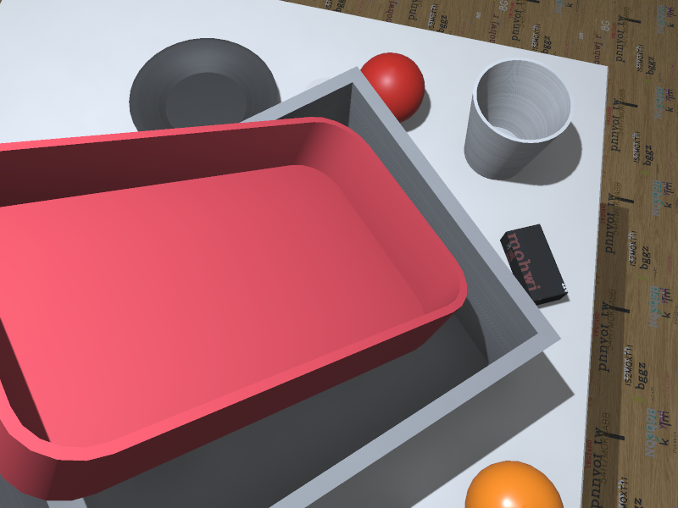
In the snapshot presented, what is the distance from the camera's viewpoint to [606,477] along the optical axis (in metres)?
1.221

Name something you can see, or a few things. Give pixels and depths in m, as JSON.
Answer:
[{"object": "box", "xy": [534, 264], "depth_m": 0.554}, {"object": "tray", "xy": [196, 289], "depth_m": 0.384}, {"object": "ball", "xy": [396, 83], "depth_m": 0.567}, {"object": "plate", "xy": [201, 86], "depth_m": 0.626}]

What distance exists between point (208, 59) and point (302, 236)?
0.277 m

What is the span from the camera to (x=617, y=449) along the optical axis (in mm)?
1242

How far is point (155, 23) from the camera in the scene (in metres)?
0.657

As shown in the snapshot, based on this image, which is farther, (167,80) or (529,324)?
(167,80)

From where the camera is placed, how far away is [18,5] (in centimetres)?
65.8

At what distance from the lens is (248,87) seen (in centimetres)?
62.5

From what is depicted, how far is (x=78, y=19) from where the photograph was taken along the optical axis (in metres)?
0.655

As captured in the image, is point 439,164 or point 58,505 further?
point 439,164

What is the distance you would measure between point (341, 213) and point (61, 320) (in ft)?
0.731

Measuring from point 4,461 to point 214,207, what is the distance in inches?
8.33

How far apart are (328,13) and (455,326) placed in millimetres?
363

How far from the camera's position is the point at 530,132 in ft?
1.973

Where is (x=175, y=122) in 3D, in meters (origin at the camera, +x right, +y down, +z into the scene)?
(-0.159, -0.128, 0.610)

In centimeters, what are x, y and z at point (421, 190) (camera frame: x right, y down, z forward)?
(6.3, -4.8, 48.3)

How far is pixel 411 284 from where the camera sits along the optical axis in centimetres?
46.6

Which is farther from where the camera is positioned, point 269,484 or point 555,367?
point 555,367
